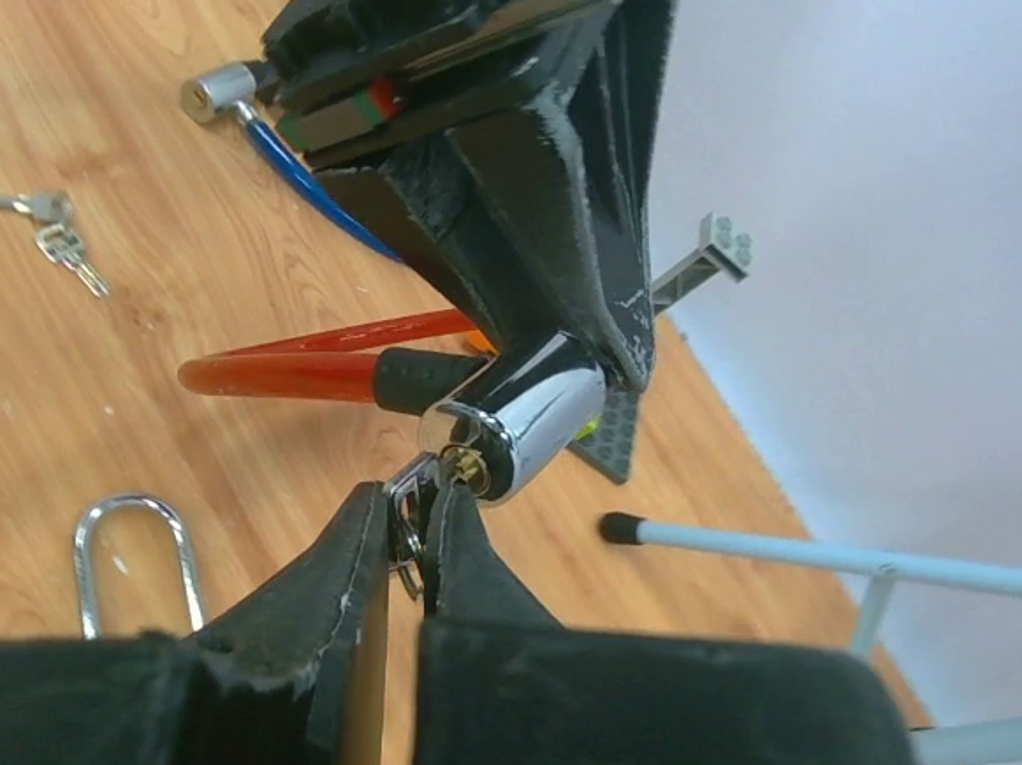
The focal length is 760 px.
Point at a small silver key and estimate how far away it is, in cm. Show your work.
Location: (57, 238)
Edge pixels: (46, 228), (109, 291)
Apparent size = √((109 − 46)² + (291 − 228)²) = 89 px
True size ≈ 4.2 cm
Distance from the camera = focal length × true size / apparent size = 760 × 4.2 / 89 = 35.9 cm
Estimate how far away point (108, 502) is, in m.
0.310
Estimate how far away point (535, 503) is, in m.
0.453
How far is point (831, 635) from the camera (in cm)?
56.3
